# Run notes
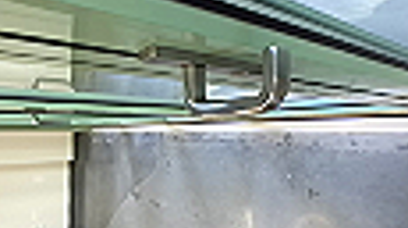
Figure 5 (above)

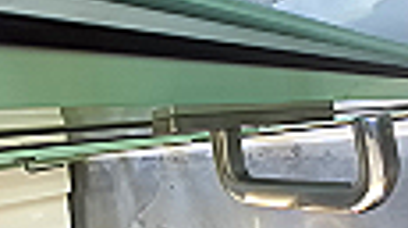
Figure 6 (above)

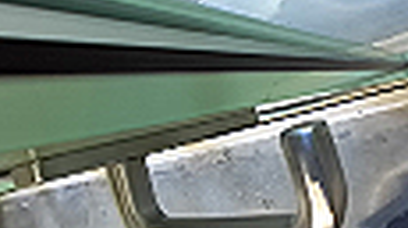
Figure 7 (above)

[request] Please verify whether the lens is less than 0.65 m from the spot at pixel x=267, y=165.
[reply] no
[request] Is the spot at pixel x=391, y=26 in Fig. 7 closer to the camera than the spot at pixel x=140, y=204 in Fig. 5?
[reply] yes
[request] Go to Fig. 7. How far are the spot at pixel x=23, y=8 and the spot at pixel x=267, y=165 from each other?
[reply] 1.34 m
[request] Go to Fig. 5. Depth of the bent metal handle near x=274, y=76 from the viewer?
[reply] 0.28 m
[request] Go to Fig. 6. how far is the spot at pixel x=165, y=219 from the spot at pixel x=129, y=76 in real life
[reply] 2.66 m
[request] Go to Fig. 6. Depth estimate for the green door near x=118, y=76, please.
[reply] 0.13 m
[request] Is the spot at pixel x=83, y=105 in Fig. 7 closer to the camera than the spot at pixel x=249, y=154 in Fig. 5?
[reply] yes
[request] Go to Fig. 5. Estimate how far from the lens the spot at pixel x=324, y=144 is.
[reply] 1.42 m
